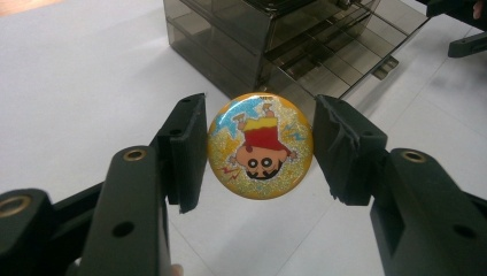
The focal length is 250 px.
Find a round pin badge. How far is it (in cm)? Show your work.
Position in the image: (260, 145)
Endpoints: (260, 92), (260, 198)
Size in pixels = 198 - 92 = 106 px
Physical size ≈ 4.1 cm
Distance = focal length * physical size / size in pixels = 250 * 4.1 / 106 = 9.7 cm
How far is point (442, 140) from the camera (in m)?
0.266
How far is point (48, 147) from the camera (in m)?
0.203
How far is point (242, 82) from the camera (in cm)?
22.3
